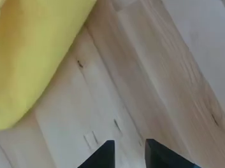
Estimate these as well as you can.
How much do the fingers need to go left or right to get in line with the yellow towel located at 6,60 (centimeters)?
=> 11.5 cm left
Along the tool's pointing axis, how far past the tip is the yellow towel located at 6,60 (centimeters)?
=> 11.7 cm
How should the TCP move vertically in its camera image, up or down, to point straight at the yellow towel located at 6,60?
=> Up
